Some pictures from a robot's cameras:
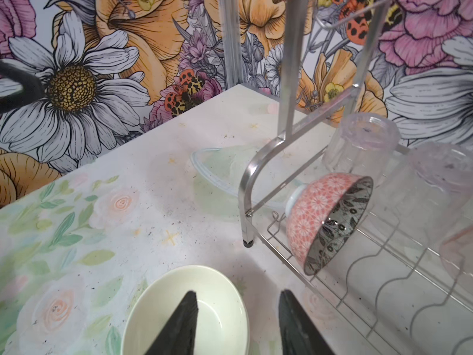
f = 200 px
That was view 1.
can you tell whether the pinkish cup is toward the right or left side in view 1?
right

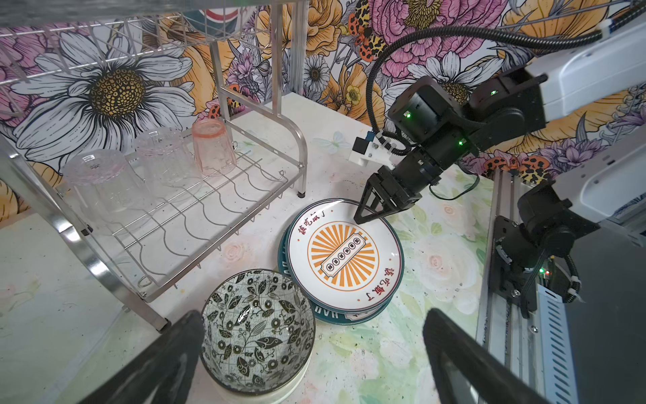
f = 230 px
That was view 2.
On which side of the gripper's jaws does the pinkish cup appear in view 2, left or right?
left

